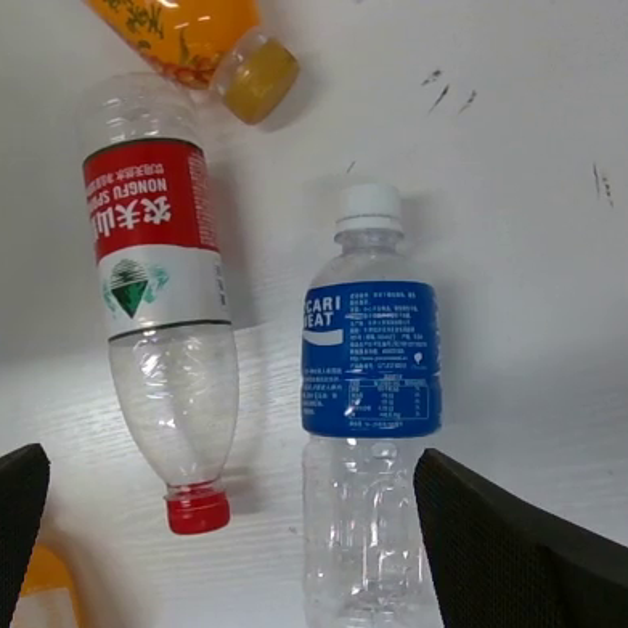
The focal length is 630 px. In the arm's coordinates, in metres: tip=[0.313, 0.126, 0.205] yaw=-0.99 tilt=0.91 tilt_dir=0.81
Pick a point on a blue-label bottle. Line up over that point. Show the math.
Blue-label bottle: pixel (368, 379)
Going straight down, the gripper lands at: (332, 423)
Offset right in the picture ≈ 0.016 m
Offset up in the picture ≈ 0.019 m
Picture right, in the arm's axes = (cos(yaw), sin(yaw)) = (cos(-0.99), sin(-0.99)) = (0.549, -0.836)
Picture up, in the arm's axes = (-sin(yaw), cos(yaw)) = (0.836, 0.549)
Move = offset right × picture right + offset up × picture up = 0.016 × (0.549, -0.836) + 0.019 × (0.836, 0.549) = (0.025, -0.003) m
Target = tip + move = (0.313, 0.126) + (0.025, -0.003) = (0.338, 0.123) m
Length of the move = √(0.025² + (-0.003)²) = 0.025 m
Lined up before moving (within 0.02 m)? 0.025 ≥ 0.02, so no
